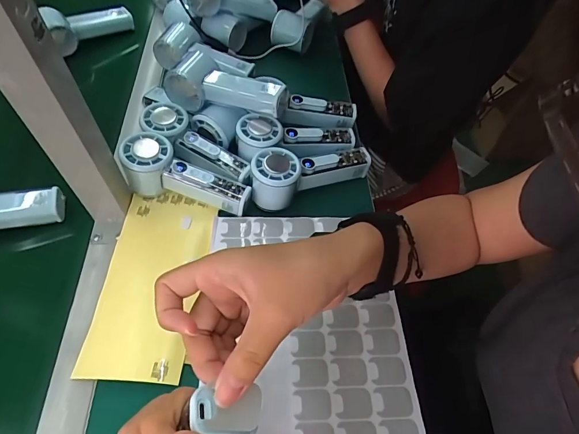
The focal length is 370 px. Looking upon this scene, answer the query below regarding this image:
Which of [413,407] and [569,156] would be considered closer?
[569,156]

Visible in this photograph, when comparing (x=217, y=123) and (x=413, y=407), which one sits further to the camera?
(x=217, y=123)

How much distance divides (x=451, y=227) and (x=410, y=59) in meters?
0.326

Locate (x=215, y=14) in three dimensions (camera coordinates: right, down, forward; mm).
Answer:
(-120, -329, 598)

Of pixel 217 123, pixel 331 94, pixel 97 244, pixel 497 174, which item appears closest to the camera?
pixel 97 244

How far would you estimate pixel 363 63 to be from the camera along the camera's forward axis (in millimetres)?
602

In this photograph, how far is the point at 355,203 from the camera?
0.503 meters

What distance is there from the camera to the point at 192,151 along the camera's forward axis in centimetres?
45.4

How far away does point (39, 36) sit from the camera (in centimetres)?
27.1

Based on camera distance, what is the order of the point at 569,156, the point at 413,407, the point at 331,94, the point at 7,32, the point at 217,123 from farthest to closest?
the point at 331,94 > the point at 217,123 > the point at 413,407 > the point at 569,156 > the point at 7,32

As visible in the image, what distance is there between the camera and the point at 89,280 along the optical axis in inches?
15.52

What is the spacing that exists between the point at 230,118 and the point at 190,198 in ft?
0.391

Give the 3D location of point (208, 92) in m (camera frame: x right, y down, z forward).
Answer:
(-0.101, -0.154, 0.458)

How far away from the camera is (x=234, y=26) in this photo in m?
0.592

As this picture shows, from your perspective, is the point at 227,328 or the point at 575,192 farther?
the point at 575,192

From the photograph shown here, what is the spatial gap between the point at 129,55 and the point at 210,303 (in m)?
0.626

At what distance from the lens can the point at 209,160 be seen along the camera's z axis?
17.73 inches

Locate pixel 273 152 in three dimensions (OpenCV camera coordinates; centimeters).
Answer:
(-1.8, -7.6, 43.5)

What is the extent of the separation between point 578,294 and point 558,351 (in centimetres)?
3.9

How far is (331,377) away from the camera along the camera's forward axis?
34.4cm

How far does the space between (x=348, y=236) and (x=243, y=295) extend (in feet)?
0.274

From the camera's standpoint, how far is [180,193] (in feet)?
1.450
